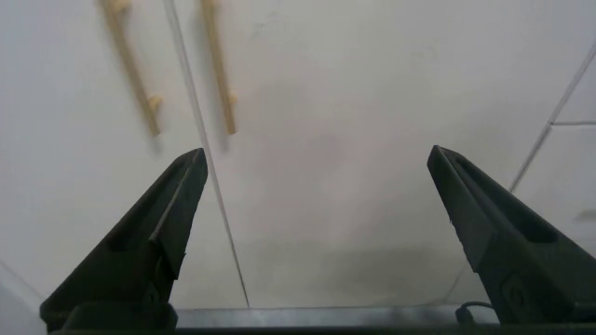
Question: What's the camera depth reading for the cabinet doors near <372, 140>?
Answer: 35.4 cm

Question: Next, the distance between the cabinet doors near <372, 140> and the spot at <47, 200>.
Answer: 45.1 cm

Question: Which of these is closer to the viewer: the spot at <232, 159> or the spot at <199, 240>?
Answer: the spot at <232, 159>

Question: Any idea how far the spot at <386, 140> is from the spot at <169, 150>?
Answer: 25.8 cm

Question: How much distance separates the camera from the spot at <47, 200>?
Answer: 42.2 cm

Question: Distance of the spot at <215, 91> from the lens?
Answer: 31.1 cm

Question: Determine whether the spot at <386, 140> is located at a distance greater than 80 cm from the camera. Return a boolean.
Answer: false

